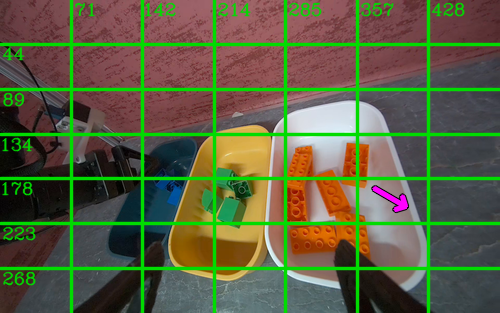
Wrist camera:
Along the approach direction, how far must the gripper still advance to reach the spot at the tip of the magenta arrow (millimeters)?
roughly 82 millimeters

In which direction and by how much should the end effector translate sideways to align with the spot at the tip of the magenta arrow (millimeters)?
174 millimeters right

